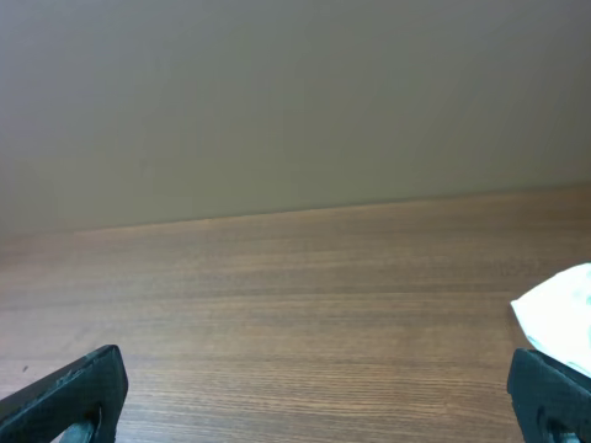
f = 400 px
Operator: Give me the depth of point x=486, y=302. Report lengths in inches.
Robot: 14 inches
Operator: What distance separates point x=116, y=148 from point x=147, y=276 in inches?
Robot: 10 inches
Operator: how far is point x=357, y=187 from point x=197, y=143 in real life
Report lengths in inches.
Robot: 10 inches
